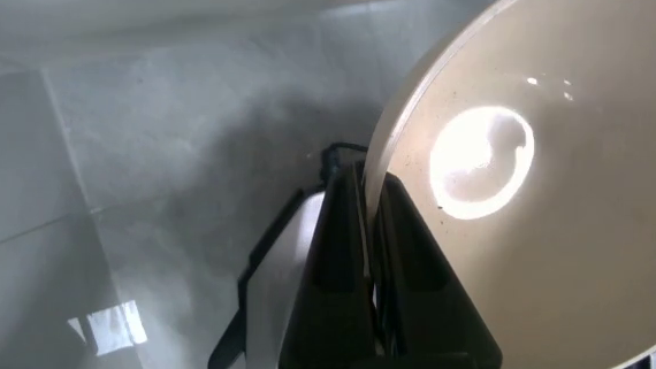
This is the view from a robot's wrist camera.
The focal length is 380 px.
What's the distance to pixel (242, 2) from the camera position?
43.3 centimetres.

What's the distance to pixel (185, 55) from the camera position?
61.2 centimetres.

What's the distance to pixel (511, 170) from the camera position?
17.1 centimetres.

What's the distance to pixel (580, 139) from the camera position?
16.1 centimetres.

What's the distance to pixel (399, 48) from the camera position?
66.9 centimetres.

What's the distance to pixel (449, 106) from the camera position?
15.1 centimetres.

